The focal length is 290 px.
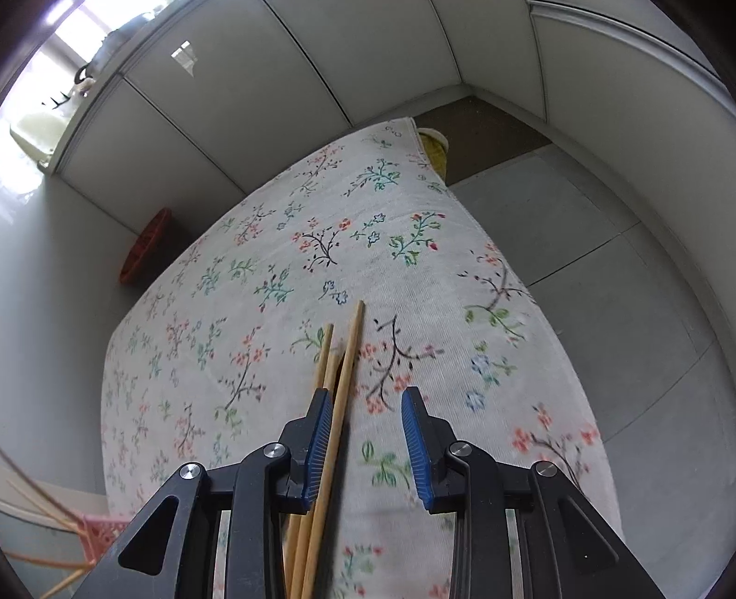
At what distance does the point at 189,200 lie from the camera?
76.4 centimetres

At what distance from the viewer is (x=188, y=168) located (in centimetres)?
67.7

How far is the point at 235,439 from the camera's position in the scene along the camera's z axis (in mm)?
176

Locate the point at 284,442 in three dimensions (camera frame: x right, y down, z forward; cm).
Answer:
(-2.7, 4.5, 8.0)

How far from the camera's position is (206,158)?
0.679 meters

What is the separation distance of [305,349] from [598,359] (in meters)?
0.442

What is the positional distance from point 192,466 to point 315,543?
0.352 ft

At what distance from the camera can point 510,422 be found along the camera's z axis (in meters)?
0.114

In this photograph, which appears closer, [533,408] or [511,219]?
[533,408]

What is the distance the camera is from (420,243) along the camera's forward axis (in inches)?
7.08

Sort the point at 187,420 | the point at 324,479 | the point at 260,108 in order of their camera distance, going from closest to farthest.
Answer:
the point at 324,479, the point at 187,420, the point at 260,108

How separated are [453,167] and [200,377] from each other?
2.258ft

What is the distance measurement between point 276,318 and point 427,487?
0.168 m

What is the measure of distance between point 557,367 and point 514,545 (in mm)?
96

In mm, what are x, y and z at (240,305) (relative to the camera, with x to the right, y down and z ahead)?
(-110, 3, 231)

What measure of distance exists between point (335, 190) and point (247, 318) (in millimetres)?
134

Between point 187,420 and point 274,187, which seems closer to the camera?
point 187,420

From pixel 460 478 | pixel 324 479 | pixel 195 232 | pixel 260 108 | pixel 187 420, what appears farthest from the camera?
pixel 195 232

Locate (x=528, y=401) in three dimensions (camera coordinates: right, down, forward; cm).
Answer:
(7.8, 4.8, 11.7)

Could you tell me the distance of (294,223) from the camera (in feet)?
0.807

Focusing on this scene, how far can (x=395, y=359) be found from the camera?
155 mm

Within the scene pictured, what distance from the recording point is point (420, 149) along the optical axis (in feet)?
0.919
